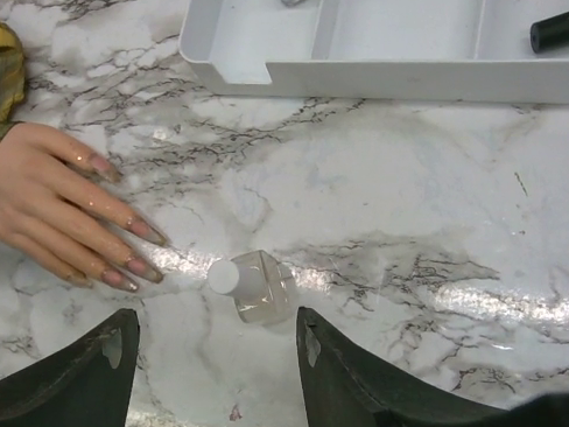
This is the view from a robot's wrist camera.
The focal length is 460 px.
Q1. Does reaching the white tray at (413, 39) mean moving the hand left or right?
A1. The answer is right.

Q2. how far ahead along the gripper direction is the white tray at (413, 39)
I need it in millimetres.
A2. 180 mm ahead.

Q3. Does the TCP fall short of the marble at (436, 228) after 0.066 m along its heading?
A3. Yes

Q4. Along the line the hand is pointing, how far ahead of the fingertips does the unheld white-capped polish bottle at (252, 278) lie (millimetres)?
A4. 50 mm forward.

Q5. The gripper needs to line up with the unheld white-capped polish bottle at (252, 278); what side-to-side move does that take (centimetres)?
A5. Roughly 1.5 cm right.

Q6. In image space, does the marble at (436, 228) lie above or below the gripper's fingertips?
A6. In the image, the marble at (436, 228) is above the gripper's fingertips.

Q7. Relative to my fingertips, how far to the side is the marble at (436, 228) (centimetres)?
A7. Looks like 11.2 cm right.

